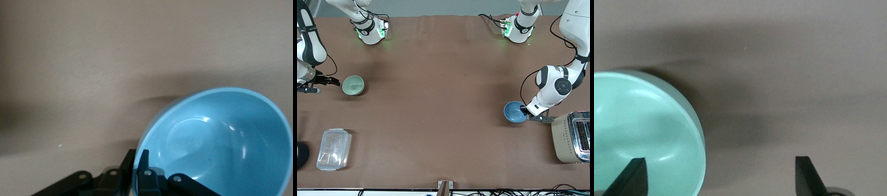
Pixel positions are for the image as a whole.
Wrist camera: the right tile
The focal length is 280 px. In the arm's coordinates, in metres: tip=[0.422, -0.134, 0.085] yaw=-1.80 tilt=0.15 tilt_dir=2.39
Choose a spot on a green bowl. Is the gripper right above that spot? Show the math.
Green bowl: pixel (617, 145)
Spot straight below the gripper: (733, 106)
Gap right in the image: about -0.112 m
Gap up in the image: about -0.040 m
Image right, in the arm's axes = (cos(yaw), sin(yaw)) = (cos(-1.80), sin(-1.80)) = (-0.227, -0.974)
Image up, in the arm's axes = (-sin(yaw), cos(yaw)) = (0.974, -0.227)
Move = gap right * image right + gap up * image up = -0.112 * (-0.227, -0.974) + (-0.040) * (0.974, -0.227) = (-0.014, 0.118) m
Target = tip + move = (0.422, -0.134) + (-0.014, 0.118) = (0.408, -0.016) m
Distance to move = sqrt((-0.014)^2 + 0.118^2) = 0.119 m
Lined up (within 0.02 m)? 0.119 >= 0.02, so no
